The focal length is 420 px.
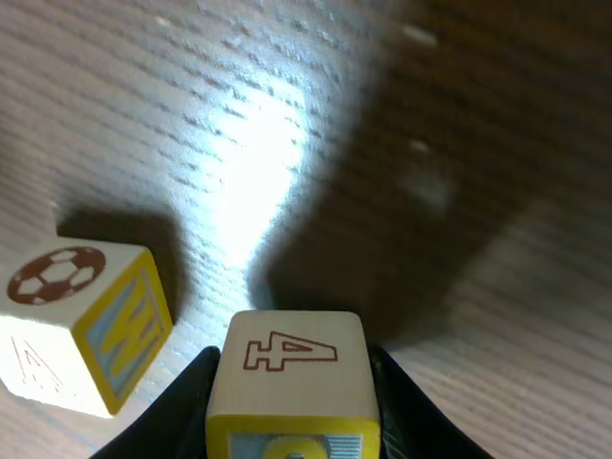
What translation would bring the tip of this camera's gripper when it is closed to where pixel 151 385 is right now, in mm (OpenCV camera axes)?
(-46, 17, 38)

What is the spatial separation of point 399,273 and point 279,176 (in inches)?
1.25

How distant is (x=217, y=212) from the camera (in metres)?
0.090

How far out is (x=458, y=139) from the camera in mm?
70

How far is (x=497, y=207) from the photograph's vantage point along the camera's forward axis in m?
0.074

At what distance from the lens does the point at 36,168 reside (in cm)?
9.6

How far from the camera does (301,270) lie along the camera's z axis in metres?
0.093

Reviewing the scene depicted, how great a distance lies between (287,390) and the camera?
0.074m

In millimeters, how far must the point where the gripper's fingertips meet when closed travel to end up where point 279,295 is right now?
19

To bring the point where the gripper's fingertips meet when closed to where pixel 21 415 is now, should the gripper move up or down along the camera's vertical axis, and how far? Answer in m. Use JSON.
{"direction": "down", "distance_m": 0.047}

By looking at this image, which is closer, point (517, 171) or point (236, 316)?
point (517, 171)

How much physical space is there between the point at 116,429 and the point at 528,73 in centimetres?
17.4

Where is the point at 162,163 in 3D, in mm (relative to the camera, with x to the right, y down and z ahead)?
(-30, -14, 86)

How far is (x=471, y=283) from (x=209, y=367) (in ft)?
0.181

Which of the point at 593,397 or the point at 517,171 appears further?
the point at 593,397

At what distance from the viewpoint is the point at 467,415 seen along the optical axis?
0.104 m

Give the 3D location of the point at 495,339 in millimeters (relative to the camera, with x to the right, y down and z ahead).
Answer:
(40, 24, 90)

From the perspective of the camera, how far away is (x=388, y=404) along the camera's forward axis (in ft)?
0.236

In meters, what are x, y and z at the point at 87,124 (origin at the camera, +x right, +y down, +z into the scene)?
(-0.047, -0.022, 0.086)

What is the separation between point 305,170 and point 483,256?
0.124 ft

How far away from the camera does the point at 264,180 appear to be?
83 mm

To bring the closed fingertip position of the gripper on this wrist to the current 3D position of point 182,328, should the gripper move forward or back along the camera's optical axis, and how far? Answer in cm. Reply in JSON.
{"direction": "forward", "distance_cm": 1.8}

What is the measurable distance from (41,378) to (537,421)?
0.374 feet
